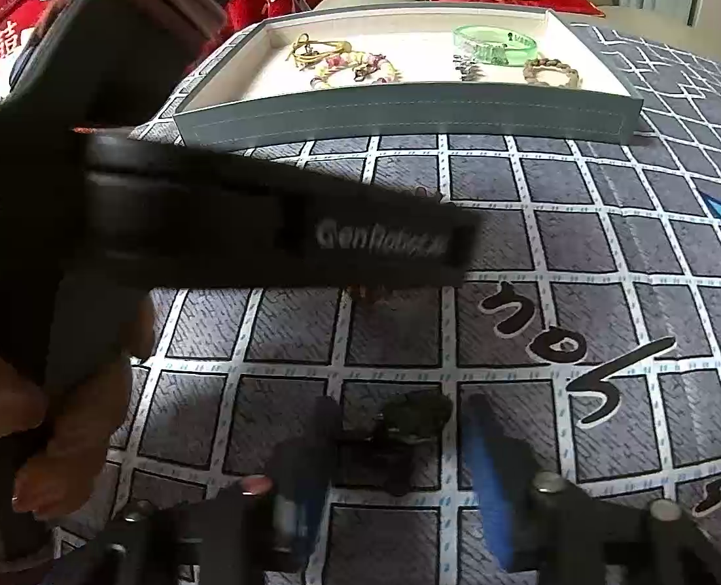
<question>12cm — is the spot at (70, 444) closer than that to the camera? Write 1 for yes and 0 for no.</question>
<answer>1</answer>
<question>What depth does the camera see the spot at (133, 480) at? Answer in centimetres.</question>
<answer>Around 12cm</answer>
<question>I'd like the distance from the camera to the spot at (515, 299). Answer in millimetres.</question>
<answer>Around 148mm</answer>
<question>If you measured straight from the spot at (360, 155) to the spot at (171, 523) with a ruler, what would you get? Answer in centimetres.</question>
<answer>Around 20cm</answer>
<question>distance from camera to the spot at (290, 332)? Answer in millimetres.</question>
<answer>Around 153mm</answer>
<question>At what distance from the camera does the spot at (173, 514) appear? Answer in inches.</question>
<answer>Around 3in</answer>
